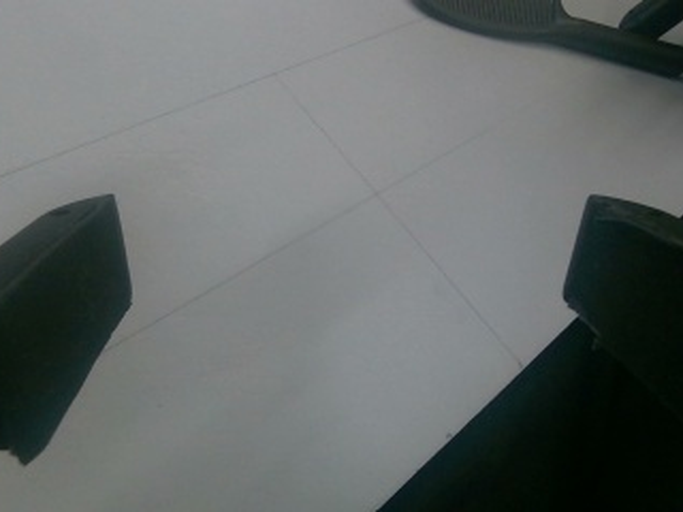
<question>Compare the surface at (419, 22) with the surface at (235, 267): which one is closer to the camera?</question>
<answer>The surface at (235, 267)</answer>
<question>Compare the surface at (116, 487) with the surface at (506, 380): which one is closer to the camera?</question>
<answer>The surface at (116, 487)</answer>
<question>Tell me how far into the scene the surface at (193, 212) sits, measured from the camera. Roughly is fine. Say it as you would aloud.</question>
<answer>Twenty-one centimetres</answer>
<question>From this vantage point, how far off is the surface at (393, 208)? Roughly is fine. Say it as you would aloud.</question>
<answer>Twenty-four centimetres</answer>
<question>From the surface at (553, 485), how far is the surface at (116, 487)? Roughly is fine. Say it as you would aloud.</question>
<answer>Eighteen centimetres</answer>
<question>Where along the depth axis is the surface at (553, 485), counting from the camera? Roughly is fine. Say it as you would aloud.</question>
<answer>Twenty centimetres</answer>
